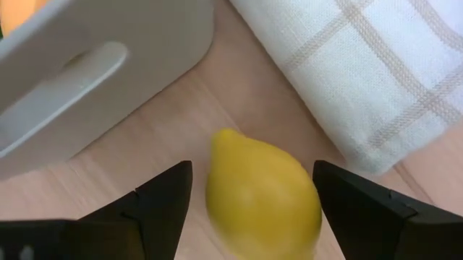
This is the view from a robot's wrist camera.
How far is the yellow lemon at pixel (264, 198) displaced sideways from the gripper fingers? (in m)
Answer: Right by 0.001 meters
